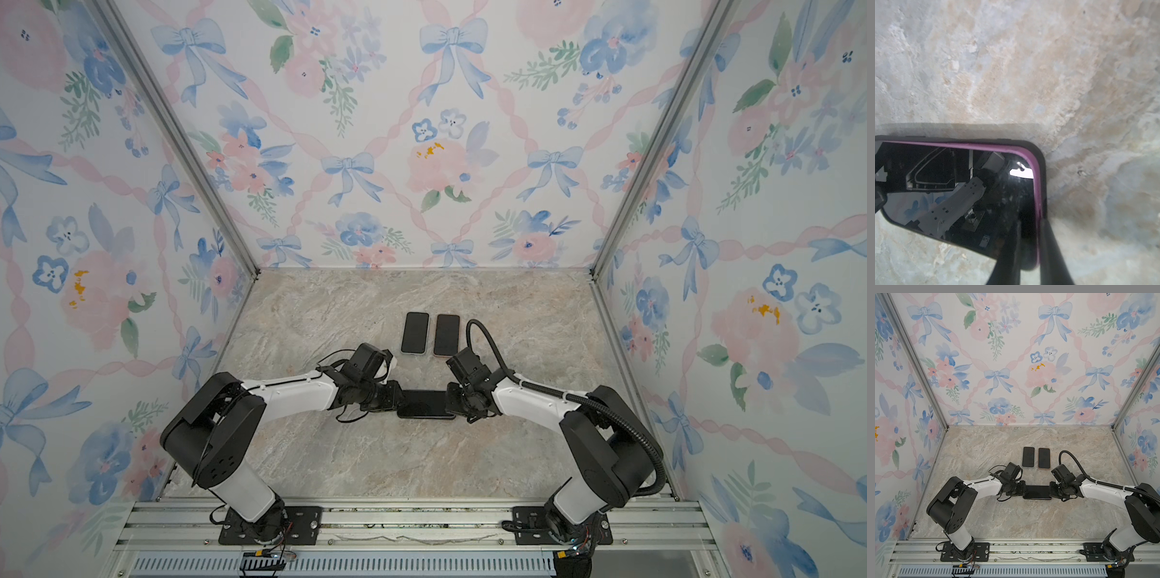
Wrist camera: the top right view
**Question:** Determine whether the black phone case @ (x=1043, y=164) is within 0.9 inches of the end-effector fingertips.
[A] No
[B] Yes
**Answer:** A

